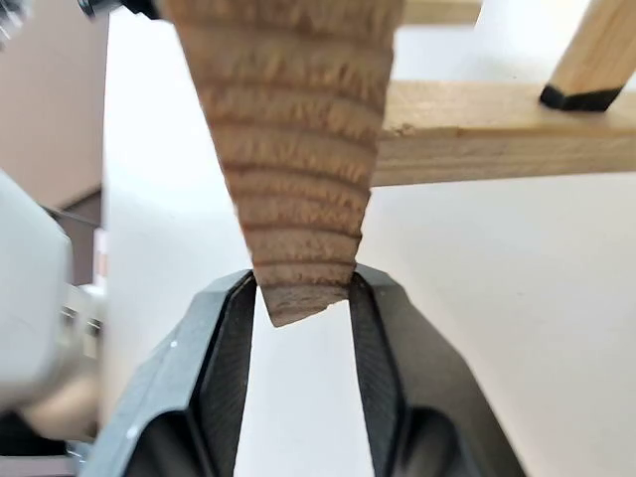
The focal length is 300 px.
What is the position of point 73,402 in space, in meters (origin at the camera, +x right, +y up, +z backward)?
(-0.164, -0.101, -0.206)

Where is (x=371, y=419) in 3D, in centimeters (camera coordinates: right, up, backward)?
(1.3, -3.7, -6.9)

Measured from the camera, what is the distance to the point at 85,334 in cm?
22.4

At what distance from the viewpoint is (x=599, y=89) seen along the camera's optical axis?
0.081 meters

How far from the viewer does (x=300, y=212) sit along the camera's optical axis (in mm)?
71

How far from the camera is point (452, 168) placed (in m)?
0.085

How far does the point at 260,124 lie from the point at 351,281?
5.2cm

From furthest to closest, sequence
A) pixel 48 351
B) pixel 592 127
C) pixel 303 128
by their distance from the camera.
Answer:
1. pixel 48 351
2. pixel 592 127
3. pixel 303 128

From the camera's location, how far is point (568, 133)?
0.082 meters

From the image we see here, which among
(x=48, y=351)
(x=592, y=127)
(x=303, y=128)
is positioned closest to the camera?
(x=303, y=128)

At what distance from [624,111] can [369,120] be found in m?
0.088

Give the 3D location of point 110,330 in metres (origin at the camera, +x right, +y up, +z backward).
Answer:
(-0.160, -0.059, -0.239)

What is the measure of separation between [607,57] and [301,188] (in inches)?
3.36

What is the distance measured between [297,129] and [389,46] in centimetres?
2.2

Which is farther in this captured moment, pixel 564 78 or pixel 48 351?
pixel 48 351

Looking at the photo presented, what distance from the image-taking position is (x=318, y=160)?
0.065m

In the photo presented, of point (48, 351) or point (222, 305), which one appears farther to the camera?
point (48, 351)

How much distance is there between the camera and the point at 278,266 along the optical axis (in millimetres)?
83

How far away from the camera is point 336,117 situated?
0.197 ft

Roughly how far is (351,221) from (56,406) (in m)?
0.247

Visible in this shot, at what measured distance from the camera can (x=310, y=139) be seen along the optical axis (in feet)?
0.203
